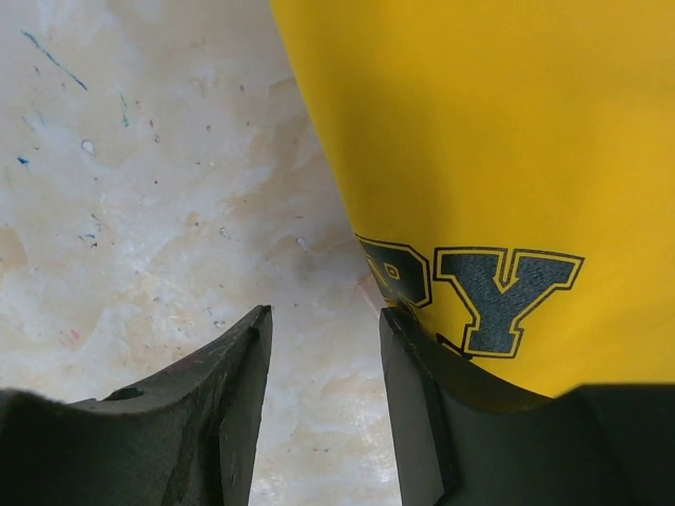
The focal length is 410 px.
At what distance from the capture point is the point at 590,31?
0.09m

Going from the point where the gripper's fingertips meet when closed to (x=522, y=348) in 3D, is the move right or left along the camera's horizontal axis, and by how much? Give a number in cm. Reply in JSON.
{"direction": "right", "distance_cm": 5.5}

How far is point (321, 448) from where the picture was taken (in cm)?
19.9

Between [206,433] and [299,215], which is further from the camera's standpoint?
[299,215]

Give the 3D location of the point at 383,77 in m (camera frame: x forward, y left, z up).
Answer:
(0.103, -0.011, 0.045)

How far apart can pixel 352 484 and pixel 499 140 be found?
182mm

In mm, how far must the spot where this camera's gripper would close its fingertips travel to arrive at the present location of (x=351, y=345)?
33

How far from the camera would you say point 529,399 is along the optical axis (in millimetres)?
70

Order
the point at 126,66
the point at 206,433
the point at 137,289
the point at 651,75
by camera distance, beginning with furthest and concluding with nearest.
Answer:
the point at 137,289 > the point at 126,66 > the point at 651,75 > the point at 206,433

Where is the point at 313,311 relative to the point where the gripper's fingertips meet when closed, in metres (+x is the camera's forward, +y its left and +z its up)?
(0.021, 0.006, -0.002)

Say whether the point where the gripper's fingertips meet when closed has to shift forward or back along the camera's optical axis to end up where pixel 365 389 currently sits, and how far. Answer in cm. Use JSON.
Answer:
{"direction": "forward", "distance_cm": 3.5}

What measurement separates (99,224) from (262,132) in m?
0.07

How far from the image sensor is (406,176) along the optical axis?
108 millimetres

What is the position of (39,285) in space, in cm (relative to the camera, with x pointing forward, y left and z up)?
(16.8, 12.3, -1.2)

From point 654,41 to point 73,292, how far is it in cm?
20.7

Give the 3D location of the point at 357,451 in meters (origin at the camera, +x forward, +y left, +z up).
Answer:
(0.199, -0.009, -0.095)

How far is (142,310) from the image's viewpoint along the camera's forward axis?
0.563 feet

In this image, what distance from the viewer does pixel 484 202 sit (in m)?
0.10

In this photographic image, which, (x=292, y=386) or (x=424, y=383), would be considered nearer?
(x=424, y=383)

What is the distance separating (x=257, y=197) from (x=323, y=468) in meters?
0.14

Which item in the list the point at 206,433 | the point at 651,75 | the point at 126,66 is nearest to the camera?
the point at 206,433

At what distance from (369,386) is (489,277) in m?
0.10

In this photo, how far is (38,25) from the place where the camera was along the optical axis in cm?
13.2

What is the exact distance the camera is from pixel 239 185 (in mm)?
150

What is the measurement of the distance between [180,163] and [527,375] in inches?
5.24

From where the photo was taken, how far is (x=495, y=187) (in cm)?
10.3

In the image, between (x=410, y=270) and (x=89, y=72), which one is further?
(x=89, y=72)
